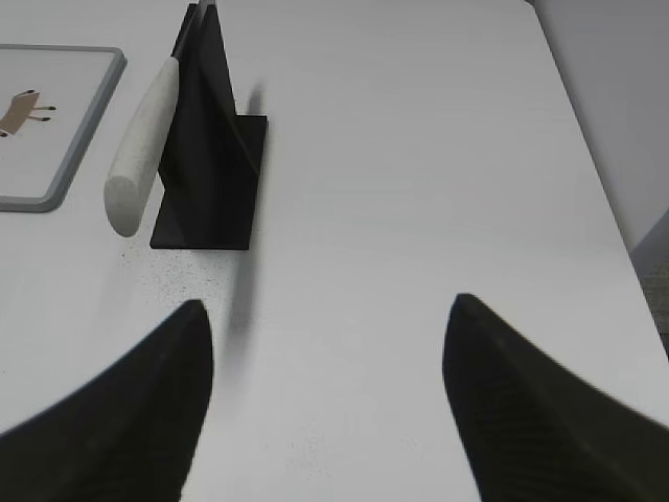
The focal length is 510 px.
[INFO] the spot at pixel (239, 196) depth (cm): 44
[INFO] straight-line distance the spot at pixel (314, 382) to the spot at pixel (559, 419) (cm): 29
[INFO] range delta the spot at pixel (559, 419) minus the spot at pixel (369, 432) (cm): -26
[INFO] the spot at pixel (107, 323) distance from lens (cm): 37
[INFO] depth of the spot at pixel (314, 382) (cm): 35
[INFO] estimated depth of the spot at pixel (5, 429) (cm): 33
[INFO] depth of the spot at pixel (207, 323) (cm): 11
